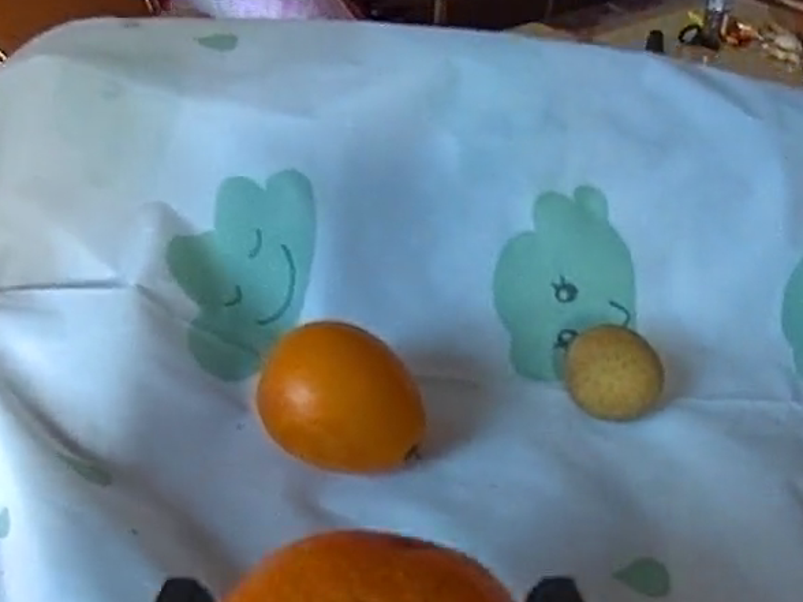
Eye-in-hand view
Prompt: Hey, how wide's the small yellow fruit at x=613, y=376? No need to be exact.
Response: approx. 27 millimeters

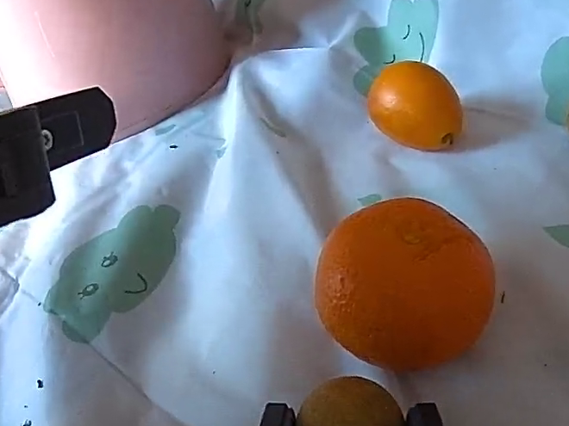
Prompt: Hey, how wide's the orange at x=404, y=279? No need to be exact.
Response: approx. 45 millimeters

